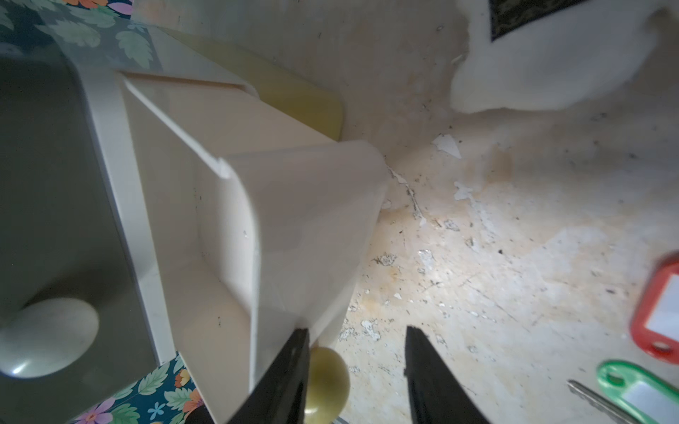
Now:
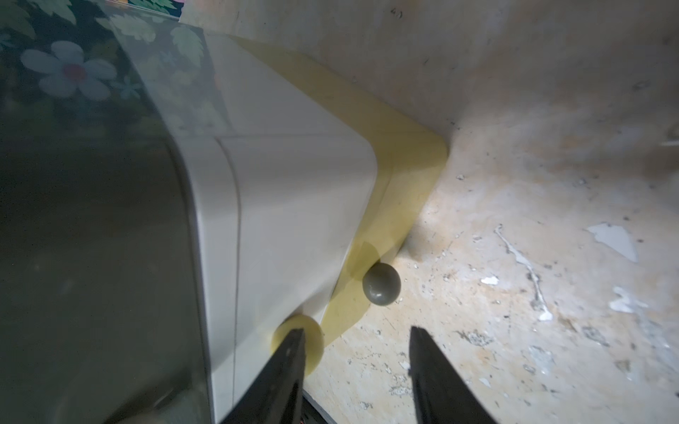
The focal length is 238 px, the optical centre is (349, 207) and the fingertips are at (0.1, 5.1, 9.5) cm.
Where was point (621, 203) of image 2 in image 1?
[445, 116]
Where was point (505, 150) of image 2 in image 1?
[378, 94]
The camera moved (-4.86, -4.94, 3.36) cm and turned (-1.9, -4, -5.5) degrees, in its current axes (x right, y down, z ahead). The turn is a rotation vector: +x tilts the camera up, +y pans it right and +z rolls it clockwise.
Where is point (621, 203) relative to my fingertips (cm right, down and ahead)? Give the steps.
Same point in image 1: (445, 116)
Lens distortion: small
With the camera's turn undone = (445, 116) rotated by (1.9, 4, 5.5) degrees = (475, 115)
Disparity in x = 475 - 621 = -146 px
Pixels from centre = 475 - 349 = 126 px
Depth = (focal length * move right - pixels from centre * move ahead) / disparity = (238 * (-4.86) - 126 * 3.36) / (-146) = (-1156.68 - 423.36) / (-146) = -1580.04 / (-146) = 10.8 cm
Right of the camera = (x - centre x) * depth / focal length = (621 - 349) * 10.8 / 238 = 12.3 cm
Down from the camera = (y - centre y) * depth / focal length = (203 - 207) * 10.8 / 238 = -0.2 cm
From the fingertips = (right, down, depth) - fingertips = (12.3, -0.2, 10.8) - (0.1, 5.1, 9.5) = (12.2, -5.3, 1.3) cm
Between the fingers? no
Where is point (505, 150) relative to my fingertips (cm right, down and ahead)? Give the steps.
Same point in image 1: (378, 94)
Lens distortion: small
With the camera's turn undone = (378, 94) rotated by (1.9, 4, 5.5) degrees = (407, 87)
Disparity in x = 407 - 505 = -98 px
Pixels from centre = 407 - 349 = 58 px
Depth = (focal length * move right - pixels from centre * move ahead) / disparity = (238 * (-4.86) - 58 * 3.36) / (-98) = (-1156.68 - 194.88) / (-98) = -1351.56 / (-98) = 13.8 cm
Right of the camera: about 9.0 cm
Down from the camera: about -3.1 cm
From the fingertips = (right, down, depth) - fingertips = (9.0, -3.1, 13.8) - (0.1, 5.1, 9.5) = (8.9, -8.2, 4.3) cm
Between the fingers? no
